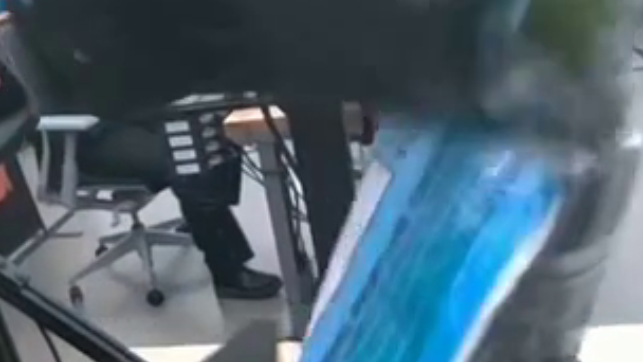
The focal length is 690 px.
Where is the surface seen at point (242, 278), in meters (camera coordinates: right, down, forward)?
(-0.277, 0.343, 2.380)

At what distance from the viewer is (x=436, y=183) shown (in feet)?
0.238

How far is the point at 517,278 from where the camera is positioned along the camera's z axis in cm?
6.7

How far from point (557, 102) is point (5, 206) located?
3473 mm

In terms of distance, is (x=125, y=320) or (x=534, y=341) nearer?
(x=534, y=341)

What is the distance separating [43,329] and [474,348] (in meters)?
0.684

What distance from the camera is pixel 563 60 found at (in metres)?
0.067

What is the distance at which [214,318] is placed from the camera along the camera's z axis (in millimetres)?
2371

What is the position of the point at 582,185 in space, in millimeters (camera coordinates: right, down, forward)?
(25, 0, 65)

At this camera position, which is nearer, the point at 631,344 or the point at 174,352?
the point at 631,344

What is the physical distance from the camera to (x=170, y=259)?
2871 millimetres

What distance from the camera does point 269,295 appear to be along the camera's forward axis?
7.864ft

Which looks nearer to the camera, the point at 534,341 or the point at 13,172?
the point at 534,341

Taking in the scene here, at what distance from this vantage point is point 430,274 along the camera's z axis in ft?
0.234

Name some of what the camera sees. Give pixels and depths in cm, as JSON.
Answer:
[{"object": "bar", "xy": [438, 339], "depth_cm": 7.0}]

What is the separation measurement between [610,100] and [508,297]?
2.2 cm

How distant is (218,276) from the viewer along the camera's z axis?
7.849 ft
